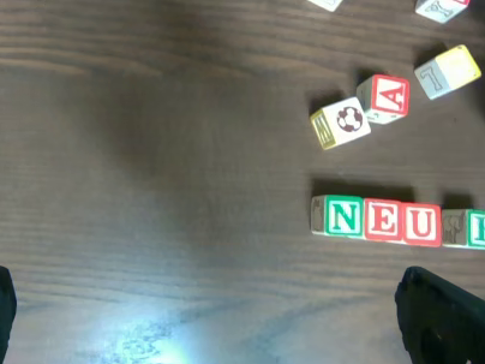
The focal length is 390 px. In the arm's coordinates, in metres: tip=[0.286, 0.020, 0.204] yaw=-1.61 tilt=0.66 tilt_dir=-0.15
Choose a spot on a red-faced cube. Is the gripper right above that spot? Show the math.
Red-faced cube: pixel (384, 90)
Where the gripper would land: (177, 248)
Error right in the picture: about 0.159 m
Error up in the picture: about 0.121 m
Picture right, in the arm's axes = (cos(yaw), sin(yaw)) = (cos(-1.61), sin(-1.61)) = (-0.039, -0.999)
Picture up, in the arm's axes = (-sin(yaw), cos(yaw)) = (0.999, -0.039)
Move = error right * picture right + error up * picture up = 0.159 * (-0.039, -0.999) + 0.121 * (0.999, -0.039) = (0.115, -0.164) m
Target = tip + move = (0.286, 0.020) + (0.115, -0.164) = (0.401, -0.144) m
Distance to move = sqrt(0.115^2 + (-0.164)^2) = 0.200 m
Lined up (within 0.02 m)? 0.200 >= 0.02, so no
